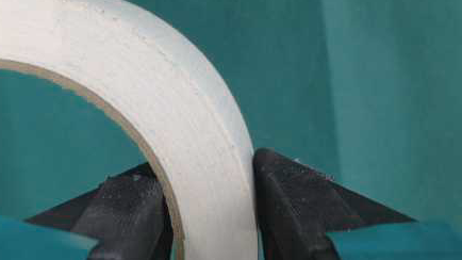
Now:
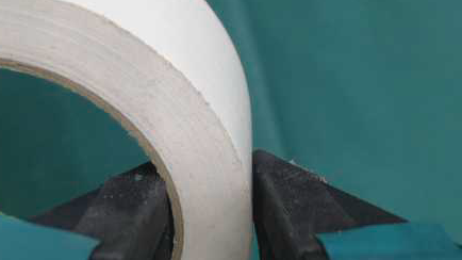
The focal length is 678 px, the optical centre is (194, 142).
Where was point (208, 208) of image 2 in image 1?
moved
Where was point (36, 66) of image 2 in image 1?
moved
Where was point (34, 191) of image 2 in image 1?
out of view
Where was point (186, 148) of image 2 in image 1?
moved
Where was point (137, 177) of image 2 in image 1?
on the gripper
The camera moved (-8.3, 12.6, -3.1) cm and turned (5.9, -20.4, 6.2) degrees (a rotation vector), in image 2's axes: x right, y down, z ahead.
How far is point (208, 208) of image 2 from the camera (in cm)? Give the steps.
Match in image 1: it moved, so can't triangulate
Depth by eye ≈ 13.6 cm
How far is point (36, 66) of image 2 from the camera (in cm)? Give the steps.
Match in image 1: it moved, so can't triangulate
Depth by eye ≈ 12.1 cm
